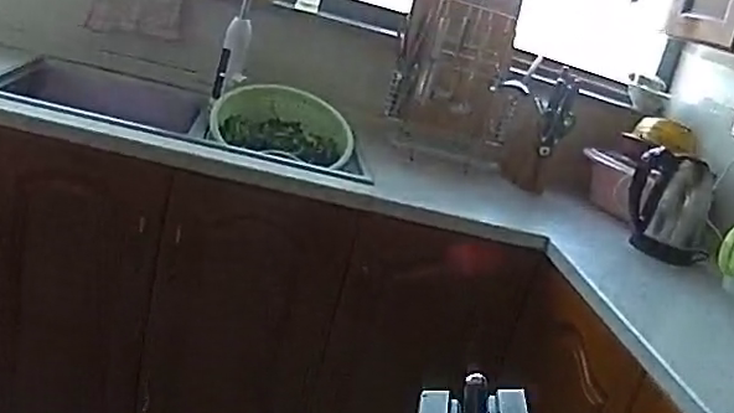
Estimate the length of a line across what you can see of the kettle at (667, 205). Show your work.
True size: about 17.3 cm
Endpoints: (629, 202), (708, 209)
Size in the image = sqrt((708 - 629)^2 + (209 - 202)^2) = 79 px
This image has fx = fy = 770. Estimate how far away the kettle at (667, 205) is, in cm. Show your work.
Depth = focal length * true size / size in the image = 770 * 17.3 / 79 = 168.6 cm
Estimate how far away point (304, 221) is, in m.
1.345
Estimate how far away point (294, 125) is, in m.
1.602
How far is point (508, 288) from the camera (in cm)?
148.5
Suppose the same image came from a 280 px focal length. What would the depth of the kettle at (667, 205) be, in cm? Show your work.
Depth = focal length * true size / size in the image = 280 * 17.3 / 79 = 61.3 cm
